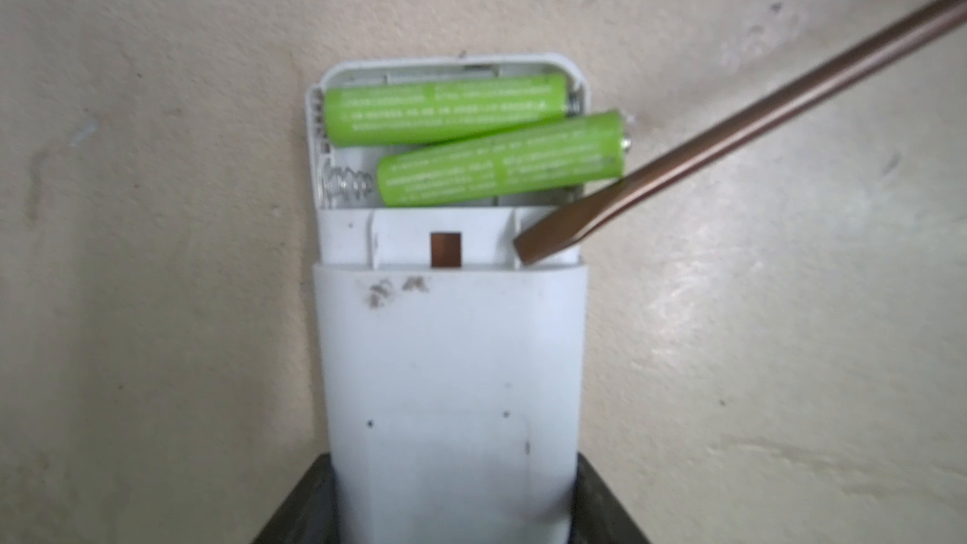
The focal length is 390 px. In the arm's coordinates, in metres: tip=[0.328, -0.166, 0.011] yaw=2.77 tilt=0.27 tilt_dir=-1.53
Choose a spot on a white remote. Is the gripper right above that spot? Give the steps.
White remote: pixel (451, 399)
Spot straight below the gripper: (446, 478)
Gap right in the image ≈ 0.003 m
Gap up in the image ≈ 0.029 m
Image right, in the arm's axes = (cos(yaw), sin(yaw)) = (cos(2.77), sin(2.77)) = (-0.932, 0.363)
Image up, in the arm's axes = (-sin(yaw), cos(yaw)) = (-0.363, -0.932)
Move = gap right * image right + gap up * image up = 0.003 * (-0.932, 0.363) + 0.029 * (-0.363, -0.932) = (-0.013, -0.026) m
New position = tip + move = (0.328, -0.166) + (-0.013, -0.026) = (0.315, -0.192) m
Length of the move = sqrt((-0.013)^2 + (-0.026)^2) = 0.029 m
Lined up (within 0.02 m)? 0.029 >= 0.02, so no
